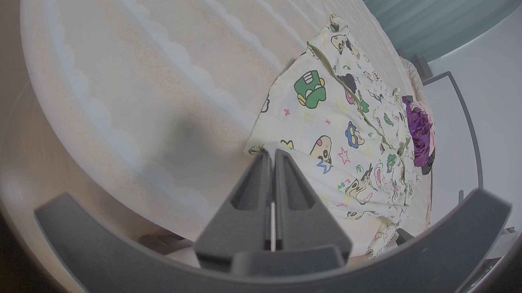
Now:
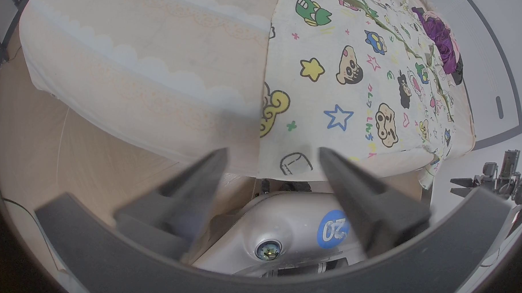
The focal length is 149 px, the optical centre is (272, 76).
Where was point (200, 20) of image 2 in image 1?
[188, 104]
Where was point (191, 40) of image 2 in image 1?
[172, 128]
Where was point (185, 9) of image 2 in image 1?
[176, 81]
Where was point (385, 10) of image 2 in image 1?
[378, 102]
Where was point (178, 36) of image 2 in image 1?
[160, 119]
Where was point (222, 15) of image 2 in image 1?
[213, 103]
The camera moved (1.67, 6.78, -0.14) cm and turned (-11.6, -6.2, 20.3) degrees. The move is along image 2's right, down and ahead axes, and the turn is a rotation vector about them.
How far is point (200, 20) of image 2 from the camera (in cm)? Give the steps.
Match in image 1: (188, 104)
Lens distortion: too large to triangulate
Depth by eye ≈ 11.8 cm
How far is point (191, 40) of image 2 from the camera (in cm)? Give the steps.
Match in image 1: (172, 128)
Lens distortion: too large to triangulate
Depth by eye ≈ 10.8 cm
